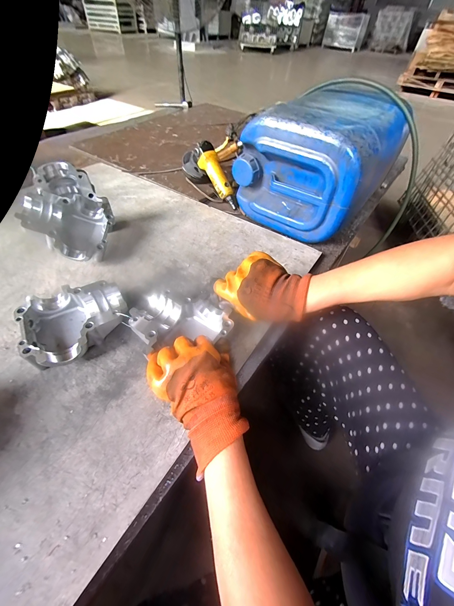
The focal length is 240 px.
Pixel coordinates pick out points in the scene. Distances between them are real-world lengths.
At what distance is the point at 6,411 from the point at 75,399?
0.284 ft

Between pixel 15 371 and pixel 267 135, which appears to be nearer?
pixel 15 371

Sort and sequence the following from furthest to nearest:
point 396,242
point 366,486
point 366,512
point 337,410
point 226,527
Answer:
point 396,242 > point 337,410 > point 366,486 > point 366,512 > point 226,527

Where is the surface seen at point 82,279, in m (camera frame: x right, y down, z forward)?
(-0.287, -0.047, 0.483)

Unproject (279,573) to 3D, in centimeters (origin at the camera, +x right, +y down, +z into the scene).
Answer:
(4.3, 21.8, 19.7)

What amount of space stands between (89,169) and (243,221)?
56.1 centimetres

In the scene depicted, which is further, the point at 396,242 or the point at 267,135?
the point at 396,242

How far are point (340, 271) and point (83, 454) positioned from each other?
0.406m

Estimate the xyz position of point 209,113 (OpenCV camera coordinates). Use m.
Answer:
(-0.091, -0.965, 1.245)

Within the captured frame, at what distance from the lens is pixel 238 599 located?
0.619 ft

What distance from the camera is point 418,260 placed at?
29.4 centimetres

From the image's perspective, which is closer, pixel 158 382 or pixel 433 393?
pixel 158 382

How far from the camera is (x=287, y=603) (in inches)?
7.27

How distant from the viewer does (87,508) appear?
26.3 cm

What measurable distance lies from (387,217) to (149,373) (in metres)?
1.848

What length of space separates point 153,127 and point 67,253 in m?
0.897

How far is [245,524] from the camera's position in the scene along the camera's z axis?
0.711 feet

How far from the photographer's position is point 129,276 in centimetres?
49.1

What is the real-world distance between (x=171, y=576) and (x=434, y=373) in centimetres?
103.1

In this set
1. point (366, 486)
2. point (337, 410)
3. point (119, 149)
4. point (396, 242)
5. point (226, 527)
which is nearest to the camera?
point (226, 527)

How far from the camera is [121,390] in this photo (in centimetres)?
34.5

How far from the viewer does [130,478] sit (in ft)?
0.925

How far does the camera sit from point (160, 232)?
0.588 m
